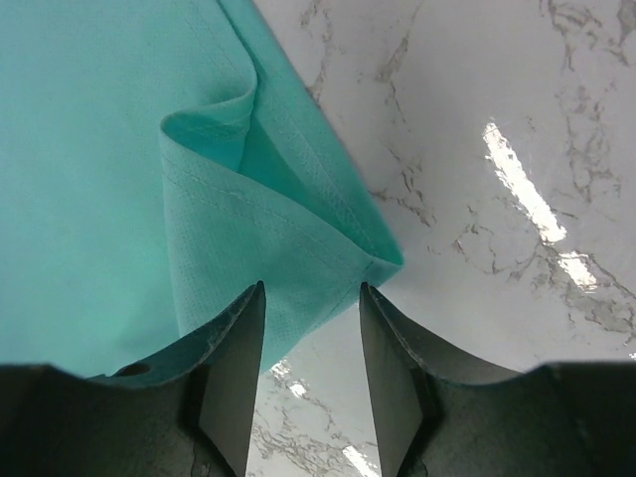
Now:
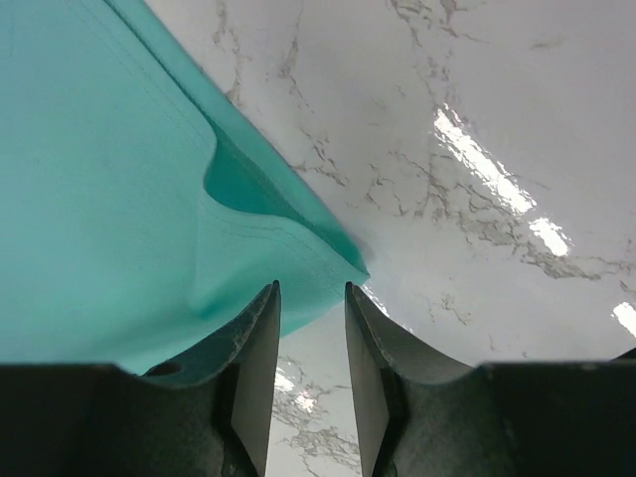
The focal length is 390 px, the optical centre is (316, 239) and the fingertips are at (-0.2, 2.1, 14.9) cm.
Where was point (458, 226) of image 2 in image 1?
[562, 298]
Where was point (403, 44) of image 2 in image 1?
[550, 64]
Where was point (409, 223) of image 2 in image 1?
[501, 283]
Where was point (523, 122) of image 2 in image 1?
out of view
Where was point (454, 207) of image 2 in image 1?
[563, 276]
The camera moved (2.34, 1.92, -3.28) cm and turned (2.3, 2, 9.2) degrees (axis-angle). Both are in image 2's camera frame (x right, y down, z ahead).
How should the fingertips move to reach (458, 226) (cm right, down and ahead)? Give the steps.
Match in image 1: (562, 298)
Lens distortion: small
Corrected for the turn = (562, 298) rotated by (-2.3, -2, -9.2) degrees = (552, 274)
Disparity in x = 552 - 458 = 94 px
Pixels from centre = 552 - 316 = 236 px
Depth = (focal length * move right - pixels from centre * move ahead) / disparity = (390 * 2.34 - 236 * (-3.28)) / 94 = (912.6 - (-774.08)) / 94 = 1686.68 / 94 = 17.9 cm
Right of the camera = (x - centre x) * depth / focal length = (458 - 316) * 17.9 / 390 = 6.5 cm
Down from the camera = (y - centre y) * depth / focal length = (226 - 239) * 17.9 / 390 = -0.6 cm
From the fingertips = (right, down, depth) - fingertips = (6.5, -0.6, 17.9) - (-0.2, 2.1, 14.9) = (6.7, -2.7, 3.0) cm
Would the fingertips close on that exact spot? no
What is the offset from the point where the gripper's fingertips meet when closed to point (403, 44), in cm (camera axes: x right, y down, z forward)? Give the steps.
Match in image 1: (550, 64)
Lens distortion: small
Corrected for the turn = (550, 64) rotated by (-2.3, -2, -9.2) degrees = (499, 53)
Disparity in x = 499 - 403 = 96 px
Pixels from centre = 499 - 316 = 183 px
Depth = (focal length * move right - pixels from centre * move ahead) / disparity = (390 * 2.34 - 183 * (-3.28)) / 96 = (912.6 - (-600.24)) / 96 = 1512.84 / 96 = 15.8 cm
Right of the camera = (x - centre x) * depth / focal length = (403 - 316) * 15.8 / 390 = 3.5 cm
Down from the camera = (y - centre y) * depth / focal length = (44 - 239) * 15.8 / 390 = -7.9 cm
From the fingertips = (right, down, depth) - fingertips = (3.5, -7.9, 15.8) - (-0.2, 2.1, 14.9) = (3.7, -10.0, 0.9) cm
Would the fingertips close on that exact spot? no
